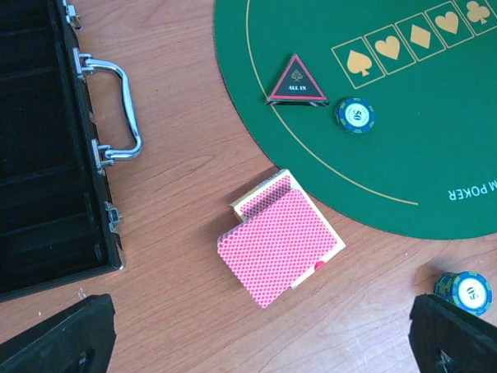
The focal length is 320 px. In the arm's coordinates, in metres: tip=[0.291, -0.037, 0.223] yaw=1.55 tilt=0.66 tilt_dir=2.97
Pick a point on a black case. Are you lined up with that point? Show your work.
Black case: pixel (59, 217)
Going straight down, the gripper lands at: (235, 285)
Error right in the image ≈ -0.154 m
Error up in the image ≈ 0.057 m
Image right, in the arm's axes = (cos(yaw), sin(yaw)) = (cos(1.55), sin(1.55)) = (0.021, 1.000)
Image up, in the arm's axes = (-sin(yaw), cos(yaw)) = (-1.000, 0.021)
Move = error right × image right + error up × image up = -0.154 × (0.021, 1.000) + 0.057 × (-1.000, 0.021) = (-0.060, -0.153) m
New position = tip + move = (0.291, -0.037) + (-0.060, -0.153) = (0.231, -0.190) m
Length of the move = √((-0.060)² + (-0.153)²) = 0.164 m
Lined up (within 0.02 m)? 0.164 ≥ 0.02, so no
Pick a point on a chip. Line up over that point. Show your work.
Chip: pixel (354, 111)
Going straight down, the gripper lands at: (235, 285)
Error right in the image ≈ 0.121 m
Error up in the image ≈ 0.178 m
Image right, in the arm's axes = (cos(yaw), sin(yaw)) = (cos(1.55), sin(1.55)) = (0.021, 1.000)
Image up, in the arm's axes = (-sin(yaw), cos(yaw)) = (-1.000, 0.021)
Move = error right × image right + error up × image up = 0.121 × (0.021, 1.000) + 0.178 × (-1.000, 0.021) = (-0.175, 0.125) m
New position = tip + move = (0.291, -0.037) + (-0.175, 0.125) = (0.116, 0.088) m
Length of the move = √((-0.175)² + 0.125²) = 0.215 m
Already lined up (within 0.02 m)? 0.215 ≥ 0.02, so no
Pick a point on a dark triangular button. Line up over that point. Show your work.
Dark triangular button: pixel (297, 86)
Going straight down, the gripper lands at: (235, 285)
Error right in the image ≈ 0.060 m
Error up in the image ≈ 0.201 m
Image right, in the arm's axes = (cos(yaw), sin(yaw)) = (cos(1.55), sin(1.55)) = (0.021, 1.000)
Image up, in the arm's axes = (-sin(yaw), cos(yaw)) = (-1.000, 0.021)
Move = error right × image right + error up × image up = 0.060 × (0.021, 1.000) + 0.201 × (-1.000, 0.021) = (-0.200, 0.064) m
New position = tip + move = (0.291, -0.037) + (-0.200, 0.064) = (0.091, 0.027) m
Length of the move = √((-0.200)² + 0.064²) = 0.210 m
Already lined up (within 0.02 m)? 0.210 ≥ 0.02, so no
